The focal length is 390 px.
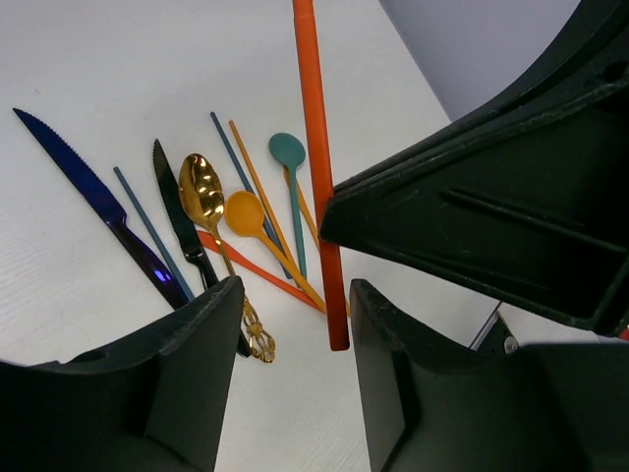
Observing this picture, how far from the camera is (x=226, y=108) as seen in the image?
15.65 inches

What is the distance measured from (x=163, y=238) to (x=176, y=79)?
162 mm

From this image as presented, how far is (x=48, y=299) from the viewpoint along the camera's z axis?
0.937 feet

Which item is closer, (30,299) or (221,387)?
(221,387)

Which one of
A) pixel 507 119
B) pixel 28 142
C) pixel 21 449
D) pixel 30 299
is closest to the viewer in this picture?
pixel 21 449

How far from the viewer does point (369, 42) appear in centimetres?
53.5

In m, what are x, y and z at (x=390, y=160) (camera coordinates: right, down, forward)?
(0.024, -0.024, 0.115)

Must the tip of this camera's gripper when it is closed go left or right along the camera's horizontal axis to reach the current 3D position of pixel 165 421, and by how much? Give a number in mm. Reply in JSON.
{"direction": "left", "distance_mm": 22}

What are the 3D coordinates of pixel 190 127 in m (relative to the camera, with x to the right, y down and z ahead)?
(-0.117, -0.112, 0.372)

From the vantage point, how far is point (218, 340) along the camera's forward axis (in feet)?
0.371

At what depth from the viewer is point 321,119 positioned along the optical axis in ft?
0.375

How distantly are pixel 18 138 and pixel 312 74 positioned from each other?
0.975ft

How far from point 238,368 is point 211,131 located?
23.0 cm

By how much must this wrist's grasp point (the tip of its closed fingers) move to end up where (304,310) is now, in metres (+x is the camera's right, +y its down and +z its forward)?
(-0.001, 0.052, 0.243)

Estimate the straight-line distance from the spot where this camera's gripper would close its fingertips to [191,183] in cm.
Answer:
22.1

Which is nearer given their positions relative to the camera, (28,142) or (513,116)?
(513,116)

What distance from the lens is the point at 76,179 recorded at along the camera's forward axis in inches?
12.23

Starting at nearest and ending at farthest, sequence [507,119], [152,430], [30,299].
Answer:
[152,430], [507,119], [30,299]

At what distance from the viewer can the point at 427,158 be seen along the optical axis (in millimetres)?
101

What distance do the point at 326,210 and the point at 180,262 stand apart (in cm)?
26.3

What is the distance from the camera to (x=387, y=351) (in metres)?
0.080

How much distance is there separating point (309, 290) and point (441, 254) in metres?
0.288

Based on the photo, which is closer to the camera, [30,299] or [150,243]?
[30,299]

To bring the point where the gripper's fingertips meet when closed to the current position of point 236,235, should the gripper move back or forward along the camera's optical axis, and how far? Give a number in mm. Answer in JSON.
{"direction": "forward", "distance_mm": 223}

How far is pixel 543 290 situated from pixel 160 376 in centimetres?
10.2

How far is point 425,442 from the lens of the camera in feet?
0.204

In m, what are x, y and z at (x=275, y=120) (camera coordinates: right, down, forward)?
(-0.039, -0.135, 0.425)
